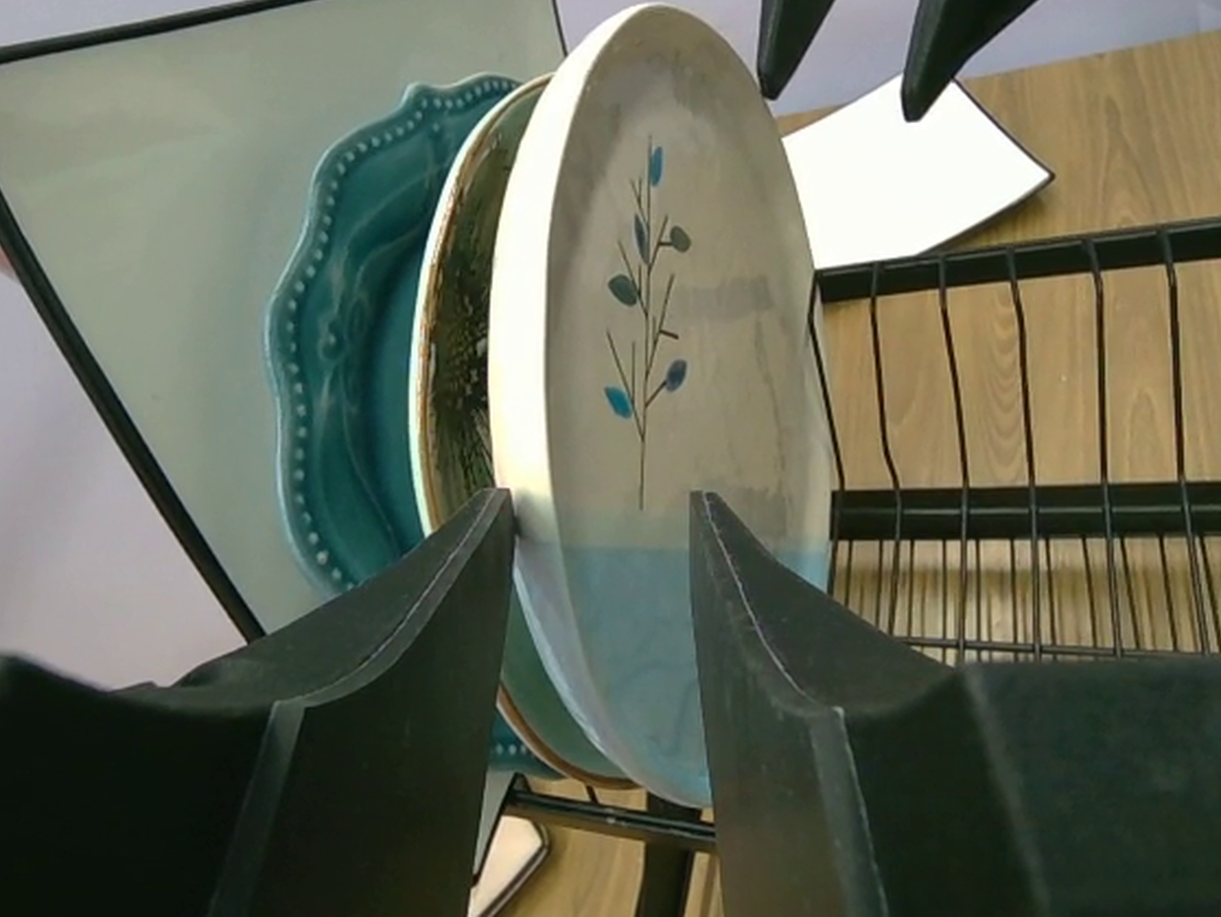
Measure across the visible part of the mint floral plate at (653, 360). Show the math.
Actual span ≈ 18.9 cm
Edges: (617, 16), (698, 806)
Apparent span = √((698 − 617)² + (806 − 16)²) = 794 px
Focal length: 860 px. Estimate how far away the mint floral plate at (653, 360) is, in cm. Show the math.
Distance = focal length × actual span ÷ apparent span = 860 × 18.9 ÷ 794 = 20.5 cm
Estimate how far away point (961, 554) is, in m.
0.47
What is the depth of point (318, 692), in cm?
6.6
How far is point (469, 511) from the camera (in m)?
0.13
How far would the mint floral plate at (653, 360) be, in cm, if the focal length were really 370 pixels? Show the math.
Distance = focal length × actual span ÷ apparent span = 370 × 18.9 ÷ 794 = 8.8 cm
